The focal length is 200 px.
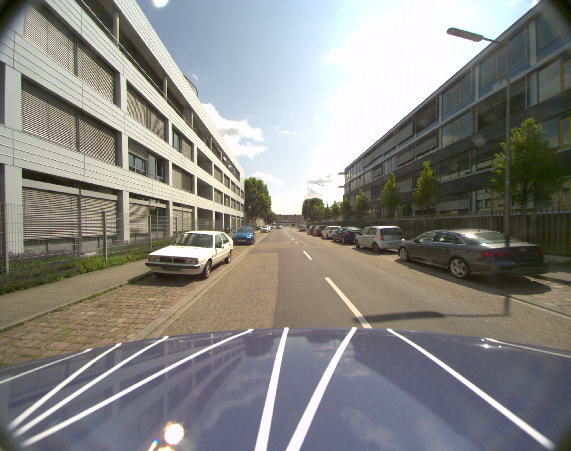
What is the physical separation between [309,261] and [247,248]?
7366 mm

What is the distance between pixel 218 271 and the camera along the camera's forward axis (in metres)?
7.66

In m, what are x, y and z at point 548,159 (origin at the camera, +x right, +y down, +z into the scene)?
(10.71, -2.78, 8.21)

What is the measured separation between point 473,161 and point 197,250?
24.1m

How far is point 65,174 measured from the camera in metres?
8.19

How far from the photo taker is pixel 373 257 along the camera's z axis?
9.73 metres

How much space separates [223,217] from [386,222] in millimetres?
22982

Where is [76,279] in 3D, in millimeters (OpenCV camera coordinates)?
(-5975, 1483, 5710)

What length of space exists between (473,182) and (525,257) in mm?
17520

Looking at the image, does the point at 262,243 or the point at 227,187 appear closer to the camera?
the point at 262,243

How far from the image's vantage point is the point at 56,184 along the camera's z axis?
938 cm

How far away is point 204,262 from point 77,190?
7.89m

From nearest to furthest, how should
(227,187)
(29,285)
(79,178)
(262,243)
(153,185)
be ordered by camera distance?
(29,285) → (79,178) → (153,185) → (262,243) → (227,187)

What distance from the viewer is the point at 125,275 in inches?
250

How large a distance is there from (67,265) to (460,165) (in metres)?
27.8

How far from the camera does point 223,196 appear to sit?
3144 cm

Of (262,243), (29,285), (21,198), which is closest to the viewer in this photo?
(29,285)

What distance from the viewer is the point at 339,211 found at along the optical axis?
107 ft

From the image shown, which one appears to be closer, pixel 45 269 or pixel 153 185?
pixel 45 269

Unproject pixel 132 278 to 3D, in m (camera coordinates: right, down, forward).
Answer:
(-4.66, 1.54, 6.04)

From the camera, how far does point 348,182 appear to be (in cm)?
5125

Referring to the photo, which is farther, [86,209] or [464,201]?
[464,201]

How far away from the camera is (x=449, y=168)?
20.7 meters
